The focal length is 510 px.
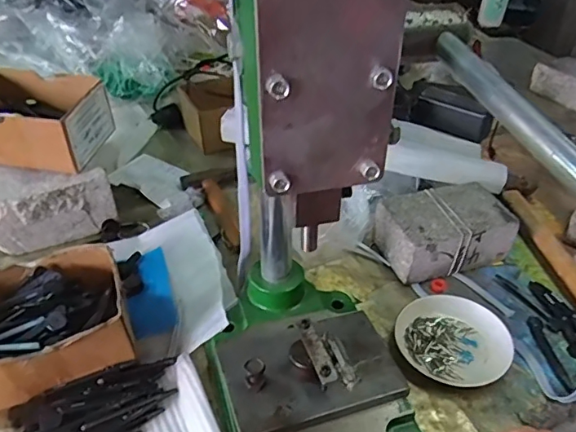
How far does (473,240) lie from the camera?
588 mm

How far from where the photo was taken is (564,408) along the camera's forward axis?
0.446m

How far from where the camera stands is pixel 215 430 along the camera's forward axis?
42.6cm

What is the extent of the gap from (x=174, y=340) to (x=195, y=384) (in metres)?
0.071

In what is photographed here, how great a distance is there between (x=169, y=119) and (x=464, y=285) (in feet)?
1.862

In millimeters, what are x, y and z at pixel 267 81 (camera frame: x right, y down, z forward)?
(-10, -67, 269)

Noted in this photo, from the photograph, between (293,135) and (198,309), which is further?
(198,309)

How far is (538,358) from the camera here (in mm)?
507

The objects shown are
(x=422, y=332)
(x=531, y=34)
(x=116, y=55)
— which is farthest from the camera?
(x=531, y=34)

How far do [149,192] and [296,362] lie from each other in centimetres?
39.5

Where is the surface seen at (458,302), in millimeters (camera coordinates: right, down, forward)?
(190, 97, 550)

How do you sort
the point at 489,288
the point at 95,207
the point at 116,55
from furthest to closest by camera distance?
the point at 116,55 > the point at 95,207 > the point at 489,288

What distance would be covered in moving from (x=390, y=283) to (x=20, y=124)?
0.459 m

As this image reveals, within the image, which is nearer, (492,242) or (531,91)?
(492,242)

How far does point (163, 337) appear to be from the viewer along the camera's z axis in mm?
525

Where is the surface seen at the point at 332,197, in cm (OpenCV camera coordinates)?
(2.8, -1.0, 31.8)

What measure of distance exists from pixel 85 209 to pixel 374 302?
0.370 m

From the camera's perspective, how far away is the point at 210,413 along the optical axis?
0.441 metres

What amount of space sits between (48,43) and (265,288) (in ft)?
2.661

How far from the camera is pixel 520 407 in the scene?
45.7cm

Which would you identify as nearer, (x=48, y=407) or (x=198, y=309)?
(x=48, y=407)

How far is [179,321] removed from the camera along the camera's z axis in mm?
536

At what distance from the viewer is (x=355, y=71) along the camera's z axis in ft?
0.906
